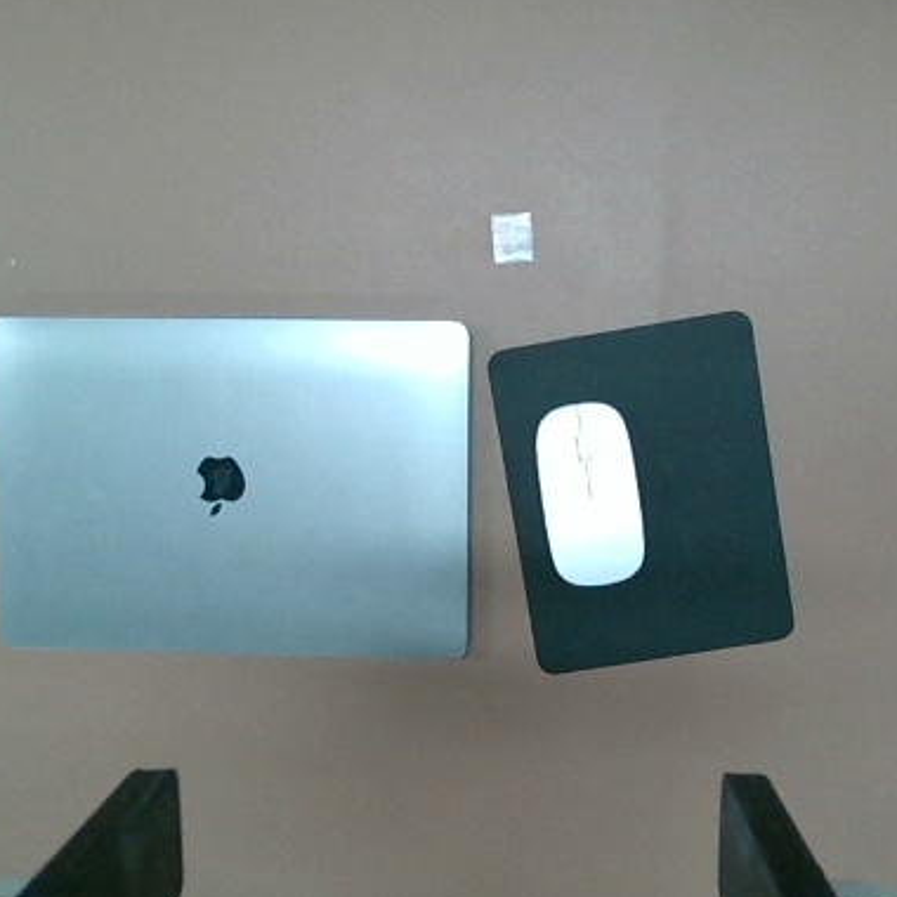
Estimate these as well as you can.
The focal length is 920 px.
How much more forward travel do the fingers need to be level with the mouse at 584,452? approximately 40.1 cm
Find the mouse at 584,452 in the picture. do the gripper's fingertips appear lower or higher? lower
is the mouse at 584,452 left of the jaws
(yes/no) no
